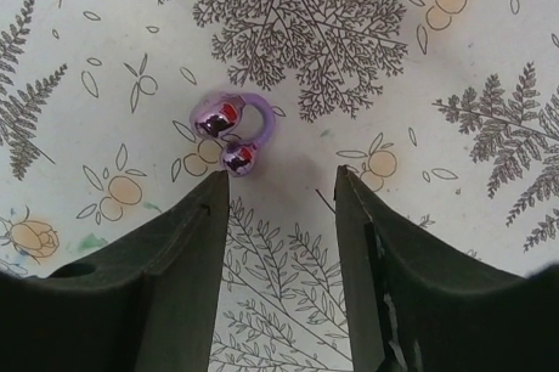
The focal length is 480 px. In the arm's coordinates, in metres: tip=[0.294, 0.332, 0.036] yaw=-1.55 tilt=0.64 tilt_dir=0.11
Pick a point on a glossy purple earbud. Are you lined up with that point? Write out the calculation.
Glossy purple earbud: at (216, 114)
Spot straight below the gripper: (286, 159)
Gap right in the image ≈ -0.024 m
Gap up in the image ≈ 0.017 m
Image right, in the arm's axes = (cos(yaw), sin(yaw)) = (cos(-1.55), sin(-1.55)) = (0.021, -1.000)
Image up, in the arm's axes = (-sin(yaw), cos(yaw)) = (1.000, 0.021)
Move = gap right * image right + gap up * image up = -0.024 * (0.021, -1.000) + 0.017 * (1.000, 0.021) = (0.016, 0.024) m
New position = tip + move = (0.294, 0.332) + (0.016, 0.024) = (0.310, 0.356) m
Distance to move = sqrt(0.016^2 + 0.024^2) = 0.029 m
Lined up (within 0.02 m)? 0.029 >= 0.02, so no
